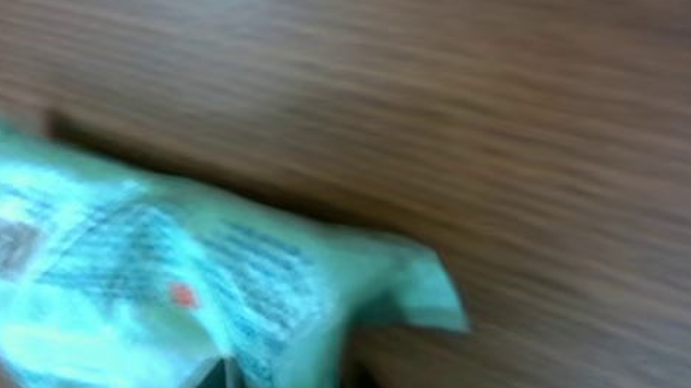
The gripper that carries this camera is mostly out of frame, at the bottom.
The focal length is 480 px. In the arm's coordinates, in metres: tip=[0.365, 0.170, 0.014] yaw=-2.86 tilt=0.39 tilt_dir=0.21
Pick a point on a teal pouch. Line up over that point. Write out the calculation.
Teal pouch: at (143, 275)
Going straight down, the gripper lands at: (289, 380)
Error right in the image ~ -0.035 m
Error up in the image ~ 0.014 m
Image right, in the arm's axes = (cos(yaw), sin(yaw)) = (cos(-2.86), sin(-2.86)) = (-0.961, -0.278)
Image up, in the arm's axes = (-sin(yaw), cos(yaw)) = (0.278, -0.961)
Move = error right * image right + error up * image up = -0.035 * (-0.961, -0.278) + 0.014 * (0.278, -0.961) = (0.038, -0.004) m
Target = tip + move = (0.365, 0.170) + (0.038, -0.004) = (0.403, 0.166) m
Length of the move = sqrt(0.038**2 + (-0.004)**2) = 0.038 m
Already lined up (within 0.02 m)? 0.038 >= 0.02, so no
